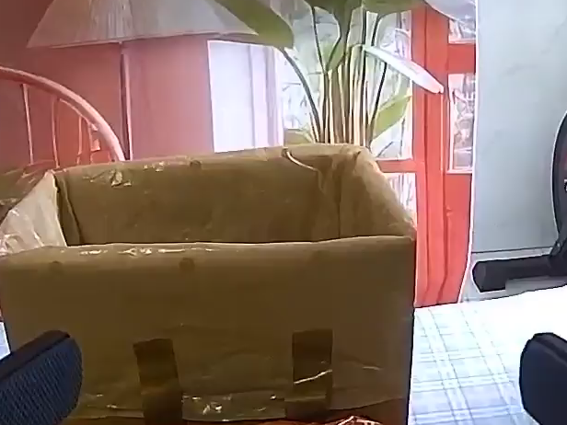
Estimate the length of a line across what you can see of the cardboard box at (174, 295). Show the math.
Real size ≈ 28.7 cm
Edge pixels: (1, 304), (413, 284)
Size in the image = sqrt((413 - 1)^2 + (304 - 284)^2) = 412 px
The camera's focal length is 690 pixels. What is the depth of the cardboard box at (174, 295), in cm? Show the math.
Distance = focal length * real size / size in the image = 690 * 28.7 / 412 = 48.1 cm
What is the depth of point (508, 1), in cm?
179.7
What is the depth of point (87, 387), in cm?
46.9
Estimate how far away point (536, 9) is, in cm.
179.7
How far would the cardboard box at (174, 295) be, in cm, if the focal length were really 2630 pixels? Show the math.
Distance = focal length * real size / size in the image = 2630 * 28.7 / 412 = 183.2 cm
